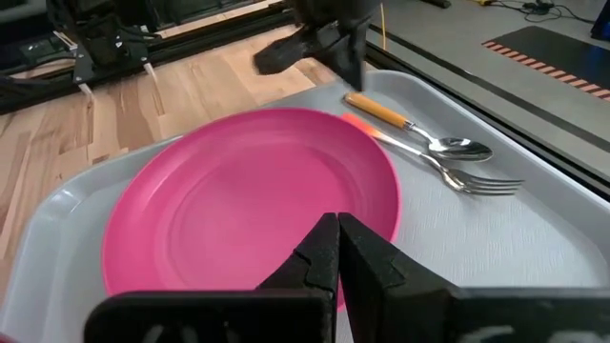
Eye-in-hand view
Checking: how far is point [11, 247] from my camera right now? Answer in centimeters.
30
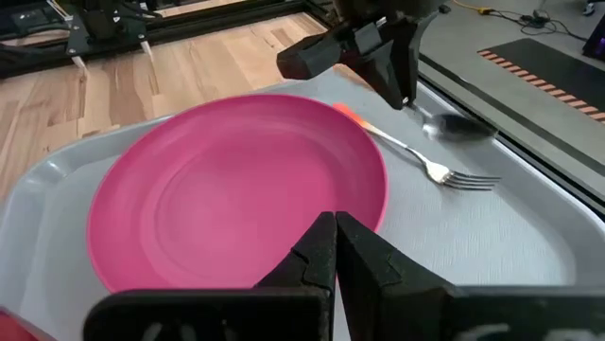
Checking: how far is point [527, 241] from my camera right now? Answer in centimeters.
25
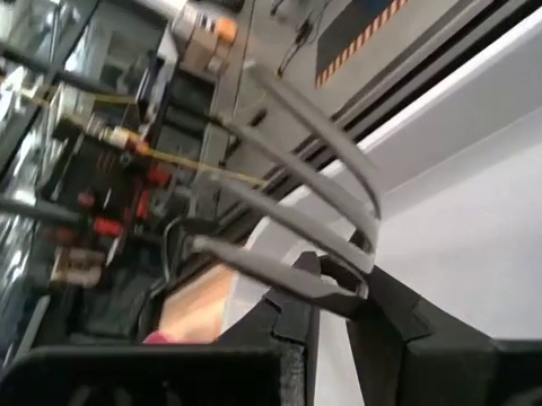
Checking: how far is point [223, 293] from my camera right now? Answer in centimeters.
33
